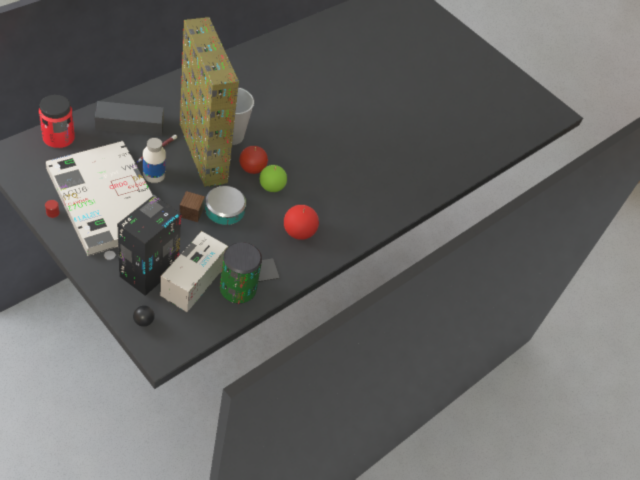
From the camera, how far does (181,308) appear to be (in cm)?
162.5

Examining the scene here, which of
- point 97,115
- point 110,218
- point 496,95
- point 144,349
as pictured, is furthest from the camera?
point 496,95

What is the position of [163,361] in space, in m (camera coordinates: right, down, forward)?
(-0.290, 0.225, 1.551)

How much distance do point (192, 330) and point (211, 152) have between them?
0.38 meters

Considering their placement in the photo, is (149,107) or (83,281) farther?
(149,107)

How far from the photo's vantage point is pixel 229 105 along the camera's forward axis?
1654mm

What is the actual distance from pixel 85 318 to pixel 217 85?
120.3 centimetres

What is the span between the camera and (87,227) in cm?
167.9

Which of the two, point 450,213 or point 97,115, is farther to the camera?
point 450,213

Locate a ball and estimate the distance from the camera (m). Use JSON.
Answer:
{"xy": [143, 316], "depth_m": 1.561}

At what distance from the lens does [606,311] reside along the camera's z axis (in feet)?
9.48

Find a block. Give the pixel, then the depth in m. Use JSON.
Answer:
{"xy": [129, 118], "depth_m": 1.857}

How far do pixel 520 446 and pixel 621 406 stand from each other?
395 millimetres

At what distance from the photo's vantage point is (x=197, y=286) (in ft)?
5.25

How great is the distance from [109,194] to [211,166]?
0.719 ft

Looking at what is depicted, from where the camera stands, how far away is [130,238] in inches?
59.91

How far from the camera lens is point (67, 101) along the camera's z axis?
5.822 ft

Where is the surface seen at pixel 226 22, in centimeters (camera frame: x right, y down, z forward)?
(-25.6, -59.5, 229.0)

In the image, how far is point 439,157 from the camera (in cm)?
200.1
